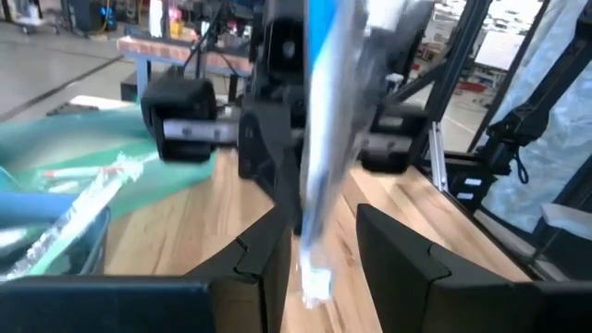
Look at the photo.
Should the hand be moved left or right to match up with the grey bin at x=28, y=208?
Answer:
left
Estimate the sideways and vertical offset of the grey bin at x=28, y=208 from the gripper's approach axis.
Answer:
247 mm to the left, then 66 mm down
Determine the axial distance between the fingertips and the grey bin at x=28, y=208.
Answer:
135 mm
